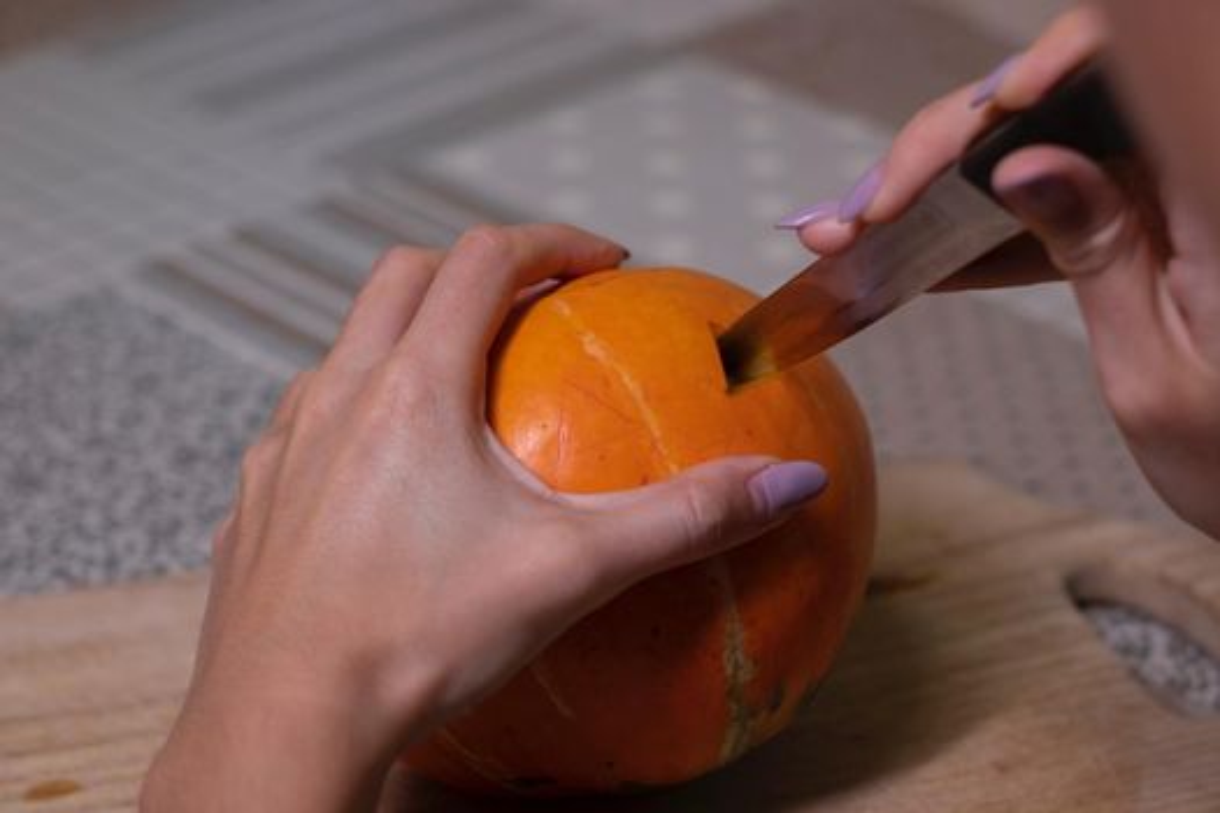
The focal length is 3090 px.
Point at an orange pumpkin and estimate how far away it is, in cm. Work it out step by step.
Pixel: (695, 619)
Edges: (635, 786), (700, 275)
Apparent span = √((700 − 635)² + (786 − 275)²) = 515 px
True span ≈ 15.4 cm
Depth = focal length × true span ÷ apparent span = 3090 × 15.4 ÷ 515 = 92.4 cm
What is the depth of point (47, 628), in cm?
108.1
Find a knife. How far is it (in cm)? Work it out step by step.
Pixel: (921, 235)
Edges: (726, 375), (1111, 96)
Apparent span = √((1111 − 726)² + (375 − 96)²) = 475 px
True span ≈ 13.5 cm
Depth = focal length × true span ÷ apparent span = 3090 × 13.5 ÷ 475 = 87.8 cm
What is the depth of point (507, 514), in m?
0.877
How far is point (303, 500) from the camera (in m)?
0.902
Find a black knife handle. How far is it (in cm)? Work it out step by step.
Pixel: (1056, 126)
Edges: (958, 166), (1116, 105)
Apparent span = √((1116 − 958)² + (166 − 105)²) = 169 px
True span ≈ 4.5 cm
Depth = focal length × true span ÷ apparent span = 3090 × 4.5 ÷ 169 = 82.3 cm
